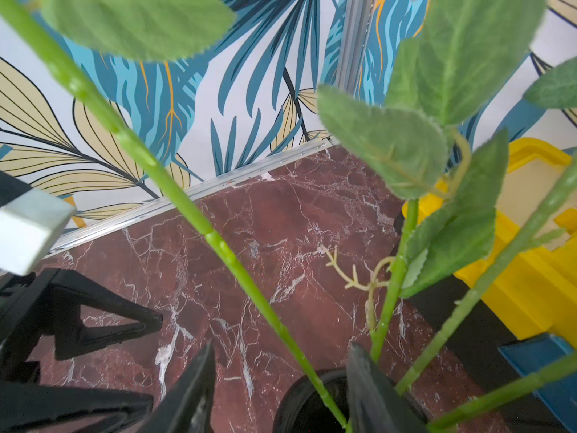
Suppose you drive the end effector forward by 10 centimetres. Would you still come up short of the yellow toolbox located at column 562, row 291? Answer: no
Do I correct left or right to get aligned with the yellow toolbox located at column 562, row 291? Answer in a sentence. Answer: I'd say right.
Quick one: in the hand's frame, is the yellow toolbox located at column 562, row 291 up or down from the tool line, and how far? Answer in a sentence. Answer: Move 3.8 centimetres down.
